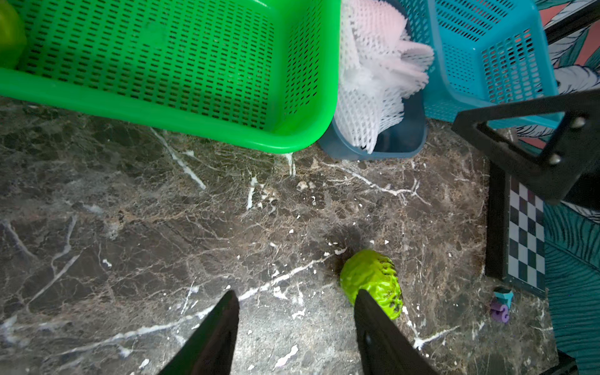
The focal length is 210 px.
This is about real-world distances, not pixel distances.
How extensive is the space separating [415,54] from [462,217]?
31.3cm

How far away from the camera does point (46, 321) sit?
179 millimetres

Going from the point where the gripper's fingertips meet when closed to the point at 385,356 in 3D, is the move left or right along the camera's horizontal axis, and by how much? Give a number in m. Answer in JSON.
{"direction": "right", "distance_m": 0.028}

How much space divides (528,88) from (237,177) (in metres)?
0.607

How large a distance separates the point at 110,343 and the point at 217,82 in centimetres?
27.3

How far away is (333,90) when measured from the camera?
0.207m

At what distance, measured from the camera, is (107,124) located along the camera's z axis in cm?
21.6

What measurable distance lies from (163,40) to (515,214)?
0.668 meters

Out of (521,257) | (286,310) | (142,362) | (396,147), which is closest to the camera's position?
(142,362)

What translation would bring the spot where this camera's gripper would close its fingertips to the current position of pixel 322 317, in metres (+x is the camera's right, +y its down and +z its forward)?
(0.036, 0.114, 0.178)

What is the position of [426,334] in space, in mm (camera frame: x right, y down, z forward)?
(208, 225, 332)

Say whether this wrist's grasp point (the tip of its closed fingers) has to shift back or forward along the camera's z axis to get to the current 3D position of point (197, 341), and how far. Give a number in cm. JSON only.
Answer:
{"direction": "back", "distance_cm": 2.8}

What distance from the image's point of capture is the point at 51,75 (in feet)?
0.660

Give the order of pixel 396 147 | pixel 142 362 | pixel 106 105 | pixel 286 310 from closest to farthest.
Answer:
pixel 106 105 → pixel 142 362 → pixel 286 310 → pixel 396 147

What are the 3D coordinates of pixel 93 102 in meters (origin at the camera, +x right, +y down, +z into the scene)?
(-0.128, -0.047, 0.134)

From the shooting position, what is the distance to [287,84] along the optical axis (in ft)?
0.918

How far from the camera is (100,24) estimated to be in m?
0.223

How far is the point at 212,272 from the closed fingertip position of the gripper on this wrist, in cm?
17.0

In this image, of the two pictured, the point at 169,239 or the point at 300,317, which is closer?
the point at 169,239

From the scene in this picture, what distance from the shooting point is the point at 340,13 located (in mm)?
227

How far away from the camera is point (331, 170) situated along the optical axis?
312 millimetres

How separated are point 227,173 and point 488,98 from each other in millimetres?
604

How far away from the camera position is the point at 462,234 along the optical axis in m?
0.401

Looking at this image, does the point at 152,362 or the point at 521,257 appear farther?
the point at 521,257

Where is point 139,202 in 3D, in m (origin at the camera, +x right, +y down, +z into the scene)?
(-0.160, 0.020, 0.217)

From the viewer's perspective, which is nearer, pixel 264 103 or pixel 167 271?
pixel 167 271

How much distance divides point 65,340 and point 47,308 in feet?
0.099
